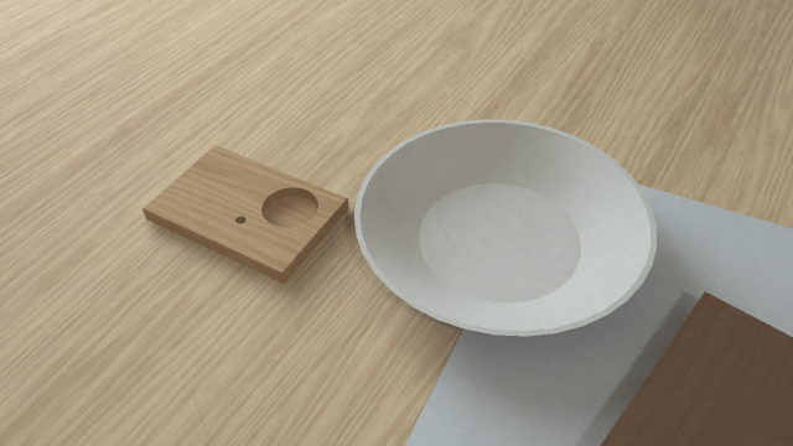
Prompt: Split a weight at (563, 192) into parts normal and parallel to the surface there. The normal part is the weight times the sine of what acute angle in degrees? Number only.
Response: 63

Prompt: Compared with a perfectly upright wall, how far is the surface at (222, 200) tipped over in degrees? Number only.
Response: 90

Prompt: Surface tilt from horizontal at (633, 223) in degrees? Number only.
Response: 37

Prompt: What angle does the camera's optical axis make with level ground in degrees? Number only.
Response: 46

